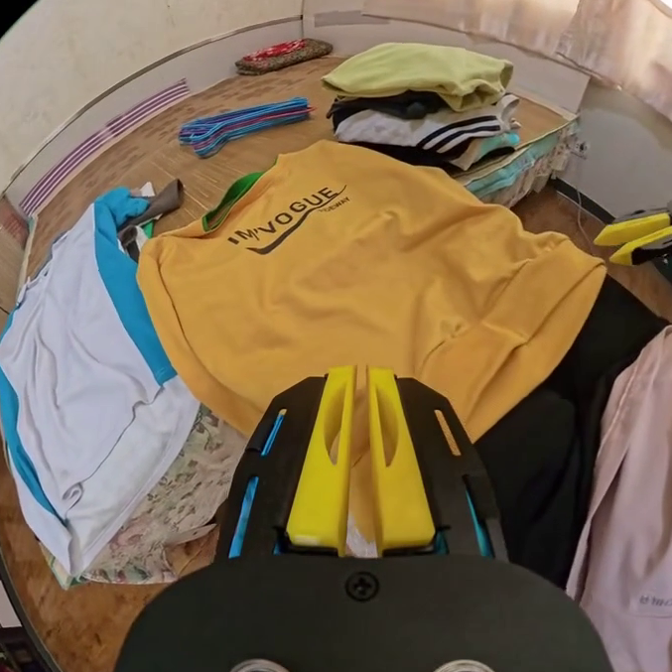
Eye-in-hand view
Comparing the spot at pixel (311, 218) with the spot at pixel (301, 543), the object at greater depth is the spot at pixel (311, 218).
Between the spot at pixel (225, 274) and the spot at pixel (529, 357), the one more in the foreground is the spot at pixel (529, 357).
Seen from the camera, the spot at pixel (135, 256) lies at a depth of 0.409m.
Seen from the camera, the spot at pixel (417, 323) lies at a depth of 0.275m.
